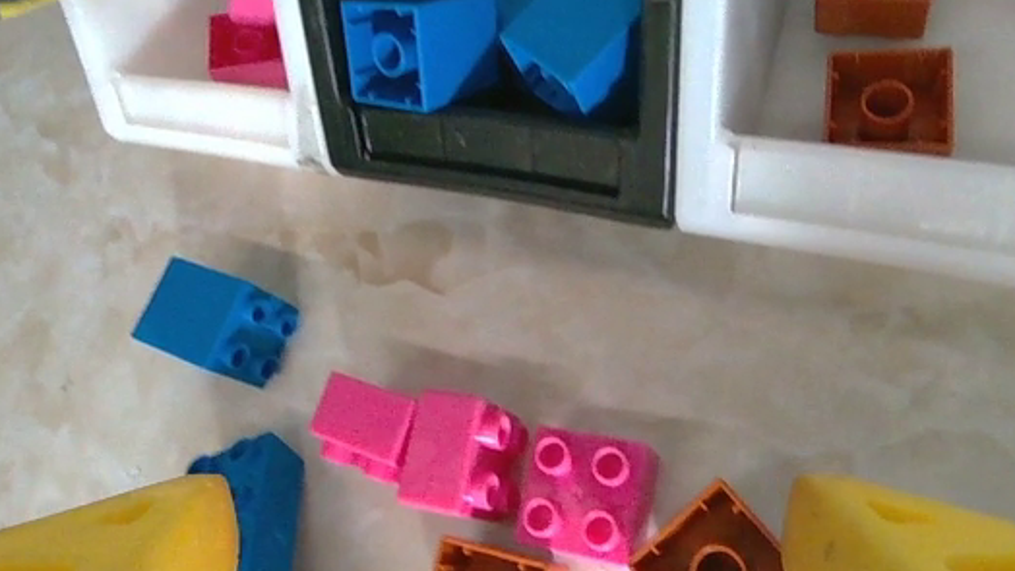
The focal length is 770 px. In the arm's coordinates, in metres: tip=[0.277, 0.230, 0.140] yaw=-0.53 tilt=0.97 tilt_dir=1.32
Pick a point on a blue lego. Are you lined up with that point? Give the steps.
Blue lego: pixel (206, 316)
Going straight down, the gripper lands at: (676, 560)
Offset right in the image ≈ -0.146 m
Offset up in the image ≈ 0.078 m
Image right, in the arm's axes = (cos(yaw), sin(yaw)) = (cos(-0.53), sin(-0.53)) = (0.863, -0.506)
Image up, in the arm's axes = (-sin(yaw), cos(yaw)) = (0.506, 0.863)
Move = offset right × image right + offset up × image up = -0.146 × (0.863, -0.506) + 0.078 × (0.506, 0.863) = (-0.087, 0.141) m
Target = tip + move = (0.277, 0.230) + (-0.087, 0.141) = (0.190, 0.371) m
Length of the move = √((-0.087)² + 0.141²) = 0.166 m
Lined up (within 0.02 m)? 0.166 ≥ 0.02, so no
